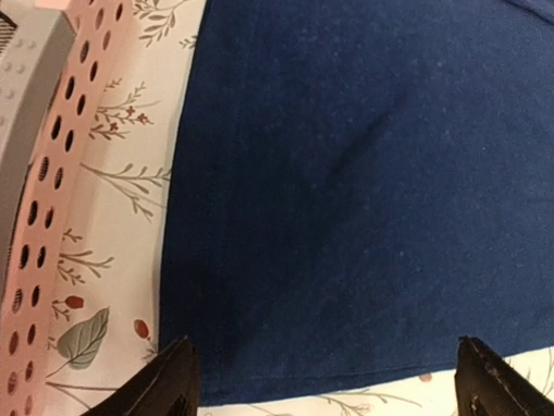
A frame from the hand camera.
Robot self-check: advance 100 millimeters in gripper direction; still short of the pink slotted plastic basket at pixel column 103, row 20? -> No
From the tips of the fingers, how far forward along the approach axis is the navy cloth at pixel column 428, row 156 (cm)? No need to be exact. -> 11
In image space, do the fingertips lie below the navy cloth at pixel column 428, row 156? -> Yes
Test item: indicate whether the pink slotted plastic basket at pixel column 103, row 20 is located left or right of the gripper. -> left
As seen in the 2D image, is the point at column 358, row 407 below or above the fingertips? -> Below
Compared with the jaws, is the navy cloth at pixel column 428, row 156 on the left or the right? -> right
